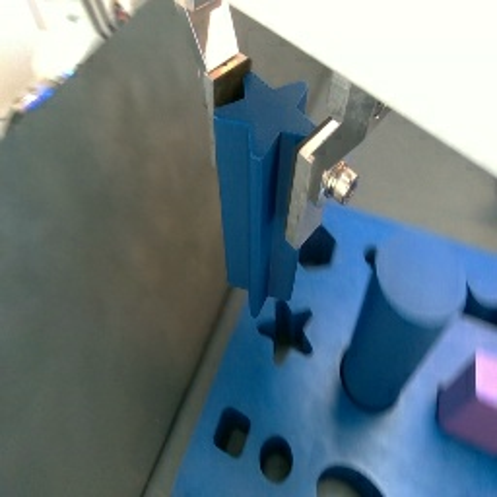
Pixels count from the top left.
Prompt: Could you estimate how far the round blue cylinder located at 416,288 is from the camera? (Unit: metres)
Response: About 0.140 m.

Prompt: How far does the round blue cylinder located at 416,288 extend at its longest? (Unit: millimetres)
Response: About 100 mm.

